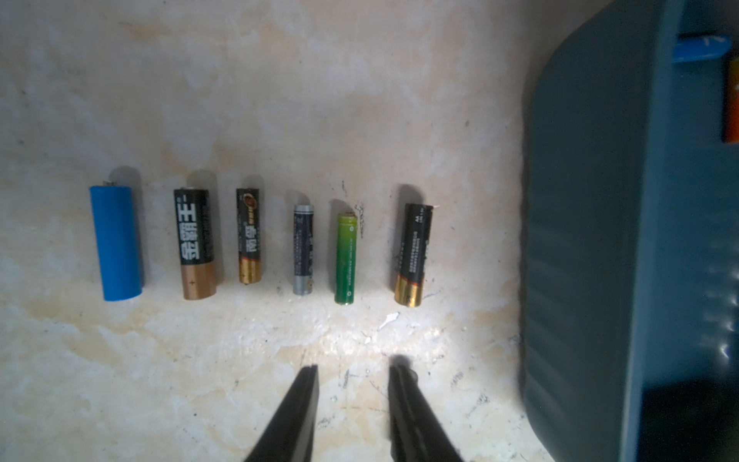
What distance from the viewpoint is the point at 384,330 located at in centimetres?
14.4

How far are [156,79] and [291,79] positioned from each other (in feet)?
0.198

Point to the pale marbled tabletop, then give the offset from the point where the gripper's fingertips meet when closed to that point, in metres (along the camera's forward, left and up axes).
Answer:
(280, 101), offset (0.028, 0.039, 0.109)

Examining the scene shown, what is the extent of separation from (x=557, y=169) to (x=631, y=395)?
0.265ft

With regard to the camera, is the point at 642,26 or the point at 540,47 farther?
the point at 540,47

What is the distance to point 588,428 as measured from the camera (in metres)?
0.102

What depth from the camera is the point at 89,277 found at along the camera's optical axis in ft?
0.415

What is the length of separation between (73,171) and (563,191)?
0.220 meters

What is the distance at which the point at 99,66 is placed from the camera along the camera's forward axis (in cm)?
11.5

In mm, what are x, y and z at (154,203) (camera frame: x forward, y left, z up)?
(125, 100, 13)

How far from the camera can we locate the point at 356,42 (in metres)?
0.123

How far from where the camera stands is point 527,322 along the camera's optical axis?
0.143 meters

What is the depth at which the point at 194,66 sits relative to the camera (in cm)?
11.8

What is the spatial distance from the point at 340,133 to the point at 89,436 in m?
0.201

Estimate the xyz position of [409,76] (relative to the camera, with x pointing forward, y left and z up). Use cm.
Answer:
(12.7, -2.4, 7.2)

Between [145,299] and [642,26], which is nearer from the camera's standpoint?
[642,26]

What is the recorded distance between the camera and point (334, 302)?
139mm
